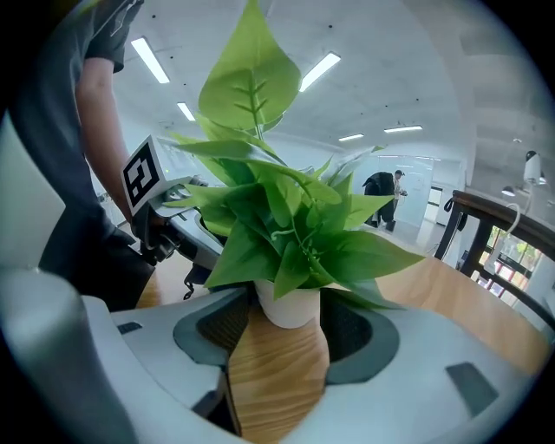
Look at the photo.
Input: What's the camera's distance to the spot at [392, 217] (m)?
Output: 1.49 meters
Input: Estimate how far from the lens the spot at [373, 188] is. In m, please.
Output: 1.44 meters
Input: Estimate the distance that separates the spot at [392, 217] and the spot at [373, 188]. In m, please.
Output: 0.52 meters
